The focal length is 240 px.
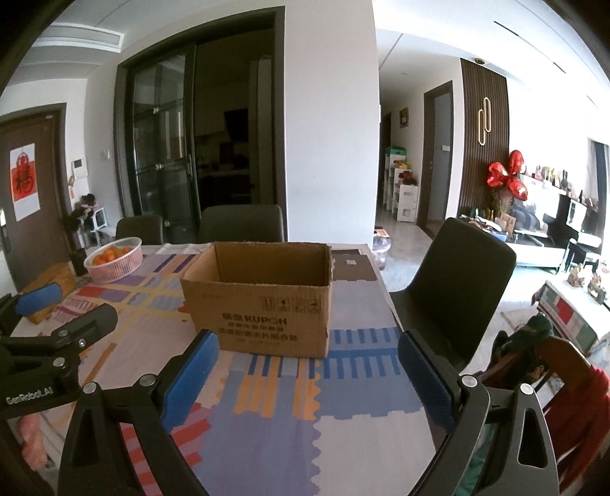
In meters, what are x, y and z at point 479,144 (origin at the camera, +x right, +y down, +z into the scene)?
(1.802, -1.242, 1.755)

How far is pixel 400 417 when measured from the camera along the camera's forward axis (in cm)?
26.7

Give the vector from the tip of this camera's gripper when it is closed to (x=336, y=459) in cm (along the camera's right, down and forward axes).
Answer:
(3.5, 21.3, 9.0)

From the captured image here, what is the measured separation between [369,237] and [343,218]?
0.783 ft

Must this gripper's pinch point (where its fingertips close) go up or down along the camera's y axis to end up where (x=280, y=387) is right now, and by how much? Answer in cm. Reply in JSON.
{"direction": "down", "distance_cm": 15.7}

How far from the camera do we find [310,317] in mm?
332

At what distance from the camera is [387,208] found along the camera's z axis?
4.044m

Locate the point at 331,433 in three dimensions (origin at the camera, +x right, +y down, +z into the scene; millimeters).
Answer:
(31, 230, 256)

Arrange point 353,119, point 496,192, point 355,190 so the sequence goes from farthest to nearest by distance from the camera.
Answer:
point 496,192 > point 355,190 > point 353,119

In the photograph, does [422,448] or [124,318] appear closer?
[422,448]

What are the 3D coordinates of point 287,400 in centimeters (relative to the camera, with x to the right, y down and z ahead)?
(-3.1, 20.5, 30.8)

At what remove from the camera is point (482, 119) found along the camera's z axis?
1.586m

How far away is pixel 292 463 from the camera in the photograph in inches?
8.47

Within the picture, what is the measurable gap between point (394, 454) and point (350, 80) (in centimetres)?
167.6

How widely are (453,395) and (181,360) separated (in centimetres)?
10.7

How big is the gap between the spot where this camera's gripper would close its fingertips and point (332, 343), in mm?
312

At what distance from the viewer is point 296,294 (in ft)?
1.032

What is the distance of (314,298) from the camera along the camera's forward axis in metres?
0.316

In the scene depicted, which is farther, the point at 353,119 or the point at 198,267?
the point at 353,119

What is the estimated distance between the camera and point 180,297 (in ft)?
1.774

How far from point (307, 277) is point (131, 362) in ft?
1.334

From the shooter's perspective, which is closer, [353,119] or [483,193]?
[353,119]

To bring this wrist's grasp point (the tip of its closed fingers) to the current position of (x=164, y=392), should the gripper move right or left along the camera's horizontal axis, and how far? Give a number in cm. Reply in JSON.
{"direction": "left", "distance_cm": 5.3}

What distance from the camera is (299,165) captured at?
1.418m

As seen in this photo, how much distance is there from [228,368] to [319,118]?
1.430m

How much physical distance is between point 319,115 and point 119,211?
1921 mm

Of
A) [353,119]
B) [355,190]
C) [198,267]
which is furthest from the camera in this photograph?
[355,190]
